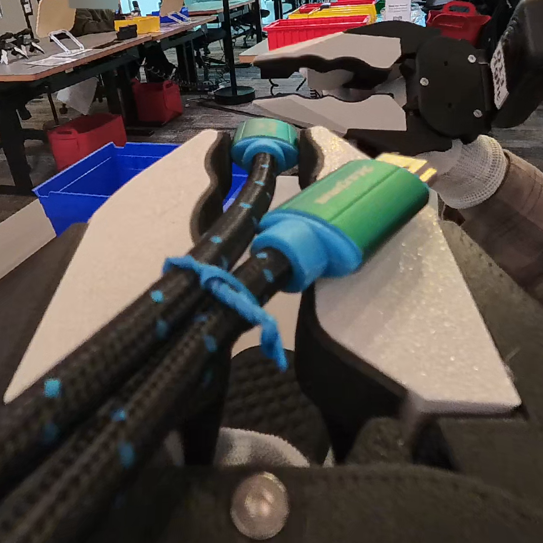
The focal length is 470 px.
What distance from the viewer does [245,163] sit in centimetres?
12.0

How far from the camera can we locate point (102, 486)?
0.183 ft

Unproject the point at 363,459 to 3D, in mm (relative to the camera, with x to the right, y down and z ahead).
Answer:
(11, 20, 61)

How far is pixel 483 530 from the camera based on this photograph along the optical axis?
0.05 meters

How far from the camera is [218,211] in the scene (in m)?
0.10

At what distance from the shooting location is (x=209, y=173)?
106mm

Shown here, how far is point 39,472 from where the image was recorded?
0.06 m

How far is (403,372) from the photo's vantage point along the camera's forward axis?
0.07 meters

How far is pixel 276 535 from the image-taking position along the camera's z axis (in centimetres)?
5.4

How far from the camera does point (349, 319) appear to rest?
77 millimetres
